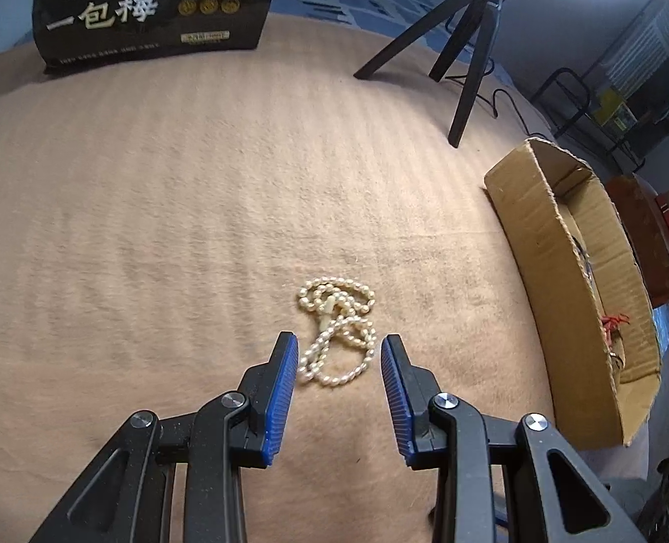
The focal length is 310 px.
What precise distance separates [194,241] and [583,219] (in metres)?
0.393

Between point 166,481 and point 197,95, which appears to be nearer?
point 166,481

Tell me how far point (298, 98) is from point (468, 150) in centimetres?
17.4

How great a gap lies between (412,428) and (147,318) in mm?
126

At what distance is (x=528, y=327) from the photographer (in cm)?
20.1

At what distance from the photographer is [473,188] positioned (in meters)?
0.246

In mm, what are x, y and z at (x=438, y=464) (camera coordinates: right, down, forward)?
(28, 52, 67)

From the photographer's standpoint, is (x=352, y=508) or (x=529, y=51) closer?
(x=352, y=508)

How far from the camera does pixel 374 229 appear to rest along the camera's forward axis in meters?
0.191

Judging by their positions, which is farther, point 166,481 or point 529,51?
point 529,51

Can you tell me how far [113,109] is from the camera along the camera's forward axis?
0.165 meters

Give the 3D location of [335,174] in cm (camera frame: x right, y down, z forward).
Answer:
(0.1, -6.5, 19.9)

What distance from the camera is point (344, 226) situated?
185 mm

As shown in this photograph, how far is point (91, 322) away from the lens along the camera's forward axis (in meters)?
0.117

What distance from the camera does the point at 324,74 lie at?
0.823ft

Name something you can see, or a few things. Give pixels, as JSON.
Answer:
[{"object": "heaped cream bead necklace", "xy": [336, 333]}]

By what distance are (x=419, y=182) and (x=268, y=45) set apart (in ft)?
0.703

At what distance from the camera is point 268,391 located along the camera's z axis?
0.082 m
